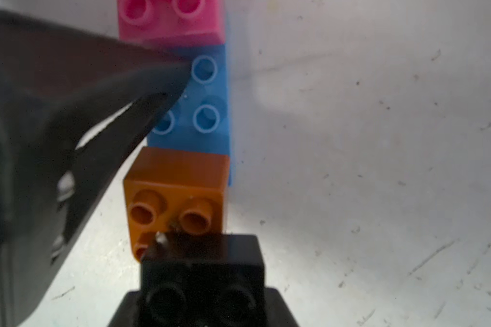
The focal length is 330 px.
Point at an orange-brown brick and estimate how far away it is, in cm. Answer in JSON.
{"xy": [174, 180], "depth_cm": 9.8}
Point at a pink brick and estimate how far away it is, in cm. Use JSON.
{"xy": [171, 11], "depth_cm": 9.8}
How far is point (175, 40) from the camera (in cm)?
10.2
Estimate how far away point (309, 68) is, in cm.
12.9
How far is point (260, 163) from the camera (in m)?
0.134
